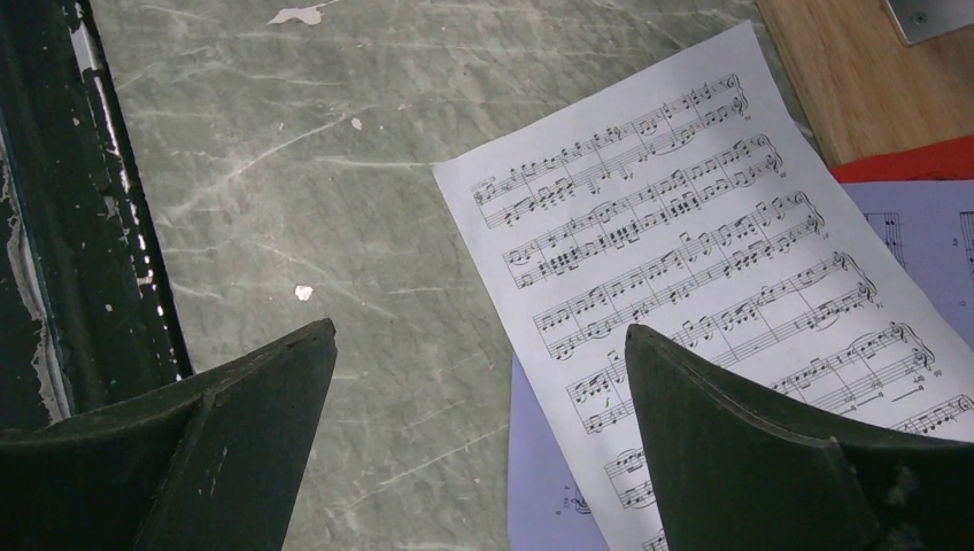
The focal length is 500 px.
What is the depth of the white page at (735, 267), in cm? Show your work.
Real size ≈ 20.9 cm
Endpoints: (524, 366), (857, 211)
Apparent size = √((857 - 524)² + (366 - 211)²) = 367 px
Depth = focal length · real size / apparent size = 500 · 20.9 / 367 = 28.5 cm
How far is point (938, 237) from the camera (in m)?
0.271
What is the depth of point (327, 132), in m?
0.302
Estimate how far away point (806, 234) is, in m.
0.282
